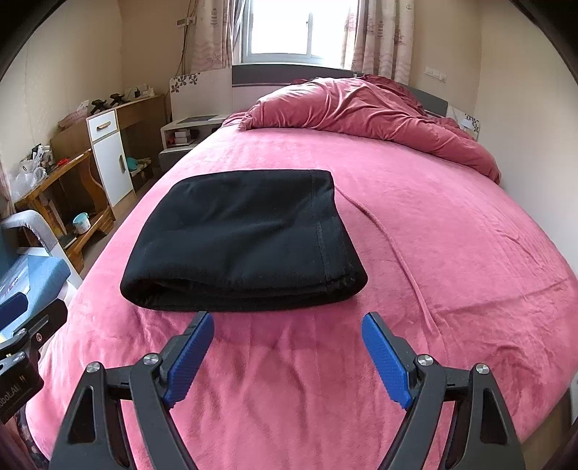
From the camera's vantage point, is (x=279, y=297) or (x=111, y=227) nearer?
(x=279, y=297)

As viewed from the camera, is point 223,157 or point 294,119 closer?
point 223,157

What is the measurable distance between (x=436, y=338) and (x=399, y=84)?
1953 millimetres

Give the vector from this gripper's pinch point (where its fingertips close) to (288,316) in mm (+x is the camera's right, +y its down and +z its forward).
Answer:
(0, 35, 113)

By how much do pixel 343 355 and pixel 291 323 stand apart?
2.63 inches

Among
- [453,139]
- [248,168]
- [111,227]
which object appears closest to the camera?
[248,168]

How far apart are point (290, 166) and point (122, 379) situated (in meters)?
0.583

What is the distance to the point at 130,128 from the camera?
56.33 inches

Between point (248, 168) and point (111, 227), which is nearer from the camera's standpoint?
point (248, 168)

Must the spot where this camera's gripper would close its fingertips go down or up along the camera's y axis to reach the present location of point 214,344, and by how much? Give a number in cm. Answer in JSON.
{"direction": "down", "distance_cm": 6.1}

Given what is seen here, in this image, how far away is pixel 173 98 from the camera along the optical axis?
1.326 metres

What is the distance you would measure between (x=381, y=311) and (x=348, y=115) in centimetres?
97.7

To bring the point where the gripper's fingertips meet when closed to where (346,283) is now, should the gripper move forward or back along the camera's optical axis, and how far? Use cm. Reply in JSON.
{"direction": "forward", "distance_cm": 8.4}

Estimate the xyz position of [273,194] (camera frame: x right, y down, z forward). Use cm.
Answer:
(-2.0, -7.9, 29.9)

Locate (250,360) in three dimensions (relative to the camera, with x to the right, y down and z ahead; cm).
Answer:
(-3.7, 10.9, 20.2)

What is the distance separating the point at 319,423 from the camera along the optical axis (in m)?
0.157

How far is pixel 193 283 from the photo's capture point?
0.215 m

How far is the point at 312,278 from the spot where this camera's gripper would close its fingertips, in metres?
0.084

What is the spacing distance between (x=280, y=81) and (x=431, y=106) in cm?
131.9

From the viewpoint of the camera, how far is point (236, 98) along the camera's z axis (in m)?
1.375

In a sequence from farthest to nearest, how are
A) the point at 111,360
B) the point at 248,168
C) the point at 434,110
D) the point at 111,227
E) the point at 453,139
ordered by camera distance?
the point at 434,110, the point at 111,227, the point at 453,139, the point at 248,168, the point at 111,360

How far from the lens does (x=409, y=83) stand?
1.290 meters

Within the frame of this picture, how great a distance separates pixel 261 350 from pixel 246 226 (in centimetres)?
14.1

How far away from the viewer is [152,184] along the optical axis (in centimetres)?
151.0

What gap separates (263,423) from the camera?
0.511ft

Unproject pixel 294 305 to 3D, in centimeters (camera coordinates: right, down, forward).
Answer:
(0.7, 6.0, 24.4)

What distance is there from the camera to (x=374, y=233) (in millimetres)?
368
